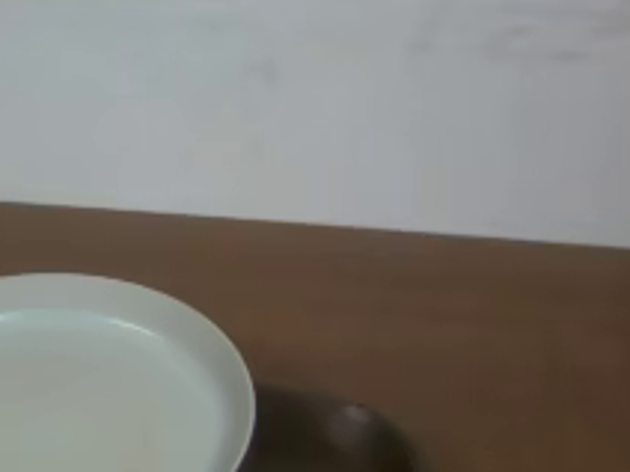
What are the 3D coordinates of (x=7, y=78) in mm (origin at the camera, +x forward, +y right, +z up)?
(605, -197, 102)

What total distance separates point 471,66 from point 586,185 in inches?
3.89

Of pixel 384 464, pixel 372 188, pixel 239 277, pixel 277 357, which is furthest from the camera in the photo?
pixel 372 188

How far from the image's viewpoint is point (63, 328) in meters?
0.439

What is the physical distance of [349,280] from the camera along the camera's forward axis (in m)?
0.560

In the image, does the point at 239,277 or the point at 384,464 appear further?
the point at 239,277

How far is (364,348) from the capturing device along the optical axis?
1.610 ft

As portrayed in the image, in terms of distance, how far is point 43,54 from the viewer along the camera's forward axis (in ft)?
1.961

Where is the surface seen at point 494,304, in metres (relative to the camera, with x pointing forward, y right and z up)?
(0.545, 0.092, -0.038)

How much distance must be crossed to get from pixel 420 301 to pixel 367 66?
14.6 centimetres

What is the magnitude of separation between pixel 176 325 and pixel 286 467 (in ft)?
0.274

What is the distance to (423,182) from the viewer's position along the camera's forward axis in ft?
2.029

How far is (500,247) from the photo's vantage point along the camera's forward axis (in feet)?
2.016

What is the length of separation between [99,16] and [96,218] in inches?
4.98

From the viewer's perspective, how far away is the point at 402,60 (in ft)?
1.941

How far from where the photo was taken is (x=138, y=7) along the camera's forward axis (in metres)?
0.586

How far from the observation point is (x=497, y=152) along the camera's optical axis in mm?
609

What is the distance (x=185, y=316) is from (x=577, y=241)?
0.943 feet

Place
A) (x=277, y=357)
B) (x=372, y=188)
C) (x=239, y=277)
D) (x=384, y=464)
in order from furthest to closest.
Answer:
(x=372, y=188), (x=239, y=277), (x=277, y=357), (x=384, y=464)

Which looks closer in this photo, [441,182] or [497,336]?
[497,336]

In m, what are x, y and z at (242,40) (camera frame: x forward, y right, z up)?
(0.591, -0.045, 0.117)

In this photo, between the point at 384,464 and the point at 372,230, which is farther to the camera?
the point at 372,230

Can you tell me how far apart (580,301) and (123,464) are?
28.6cm
